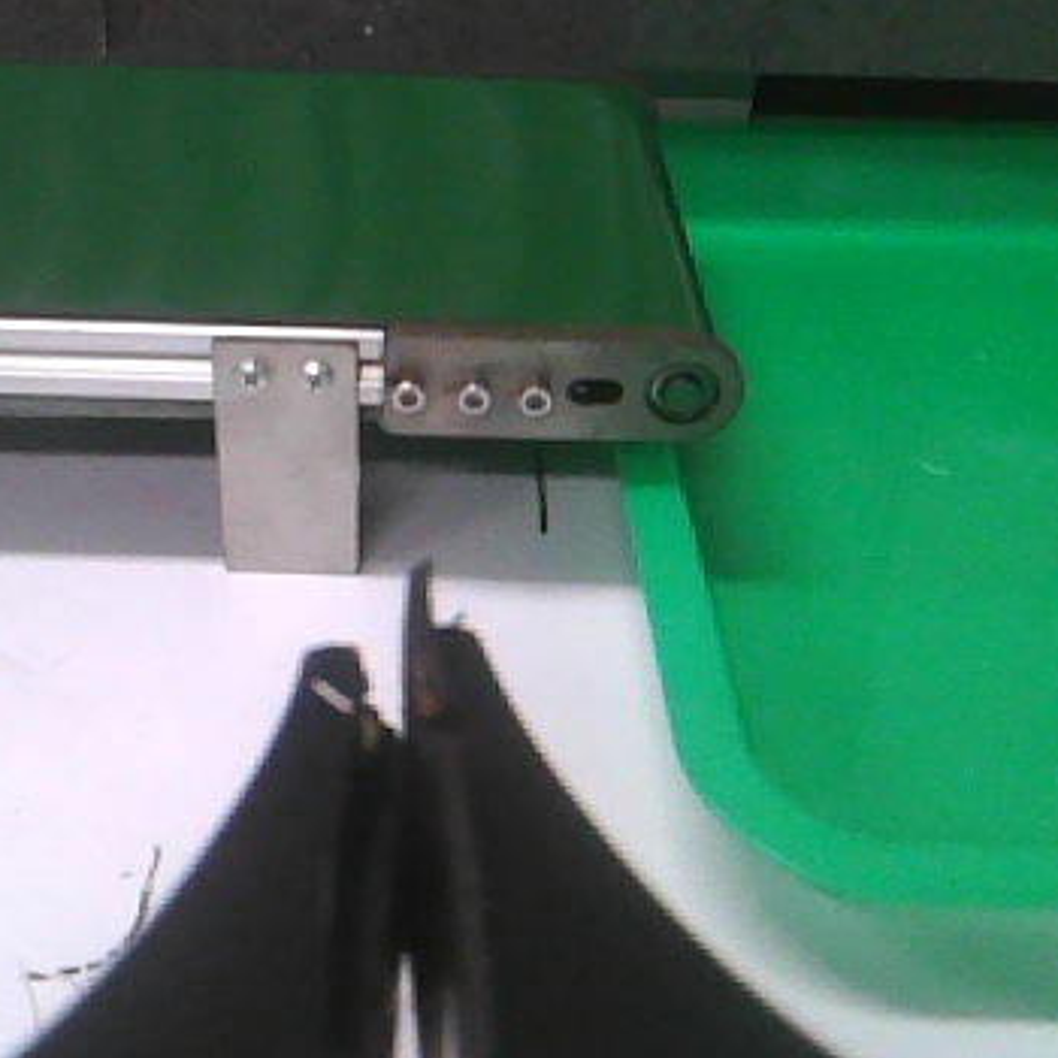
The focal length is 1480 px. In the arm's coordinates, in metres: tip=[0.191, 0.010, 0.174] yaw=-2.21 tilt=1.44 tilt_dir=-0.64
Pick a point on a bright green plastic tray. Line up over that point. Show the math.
Bright green plastic tray: pixel (999, 575)
Where the gripper would land: below the picture
Gap right in the picture ≈ 0.151 m
Gap up in the picture ≈ 0.213 m
Picture right, in the arm's axes = (cos(yaw), sin(yaw)) = (cos(-2.21), sin(-2.21)) = (-0.597, -0.803)
Picture up, in the arm's axes = (-sin(yaw), cos(yaw)) = (0.803, -0.597)
Move = gap right × picture right + gap up × picture up = 0.151 × (-0.597, -0.803) + 0.213 × (0.803, -0.597) = (0.081, -0.248) m
Target = tip + move = (0.191, 0.010) + (0.081, -0.248) = (0.272, -0.238) m
Distance to move = √(0.081² + (-0.248)²) = 0.261 m
Lined up already (within 0.02 m)? 0.261 ≥ 0.02, so no
